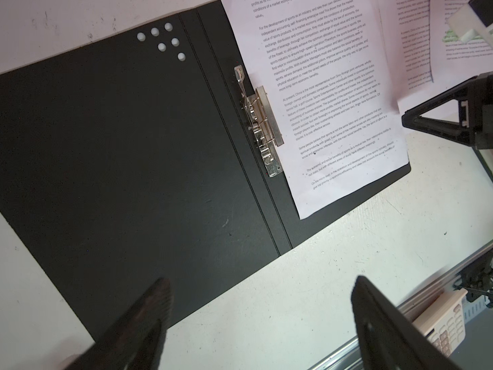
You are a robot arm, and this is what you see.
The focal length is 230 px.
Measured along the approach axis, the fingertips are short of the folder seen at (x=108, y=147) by 16.4 centimetres.
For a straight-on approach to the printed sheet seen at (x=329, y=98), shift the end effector 10.3 centimetres right and 2.3 centimetres up.
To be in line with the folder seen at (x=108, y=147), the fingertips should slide 15.6 centimetres left.
